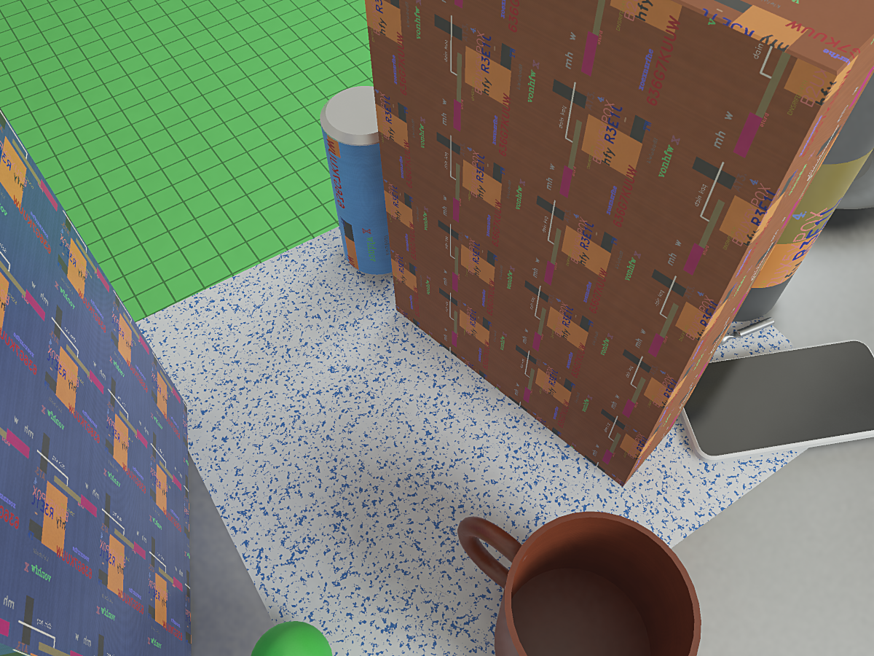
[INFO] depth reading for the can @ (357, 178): 460 millimetres
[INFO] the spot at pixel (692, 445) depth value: 463 millimetres
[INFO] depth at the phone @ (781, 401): 474 millimetres
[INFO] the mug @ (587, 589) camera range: 414 millimetres
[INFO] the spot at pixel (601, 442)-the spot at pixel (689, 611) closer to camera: the spot at pixel (689, 611)
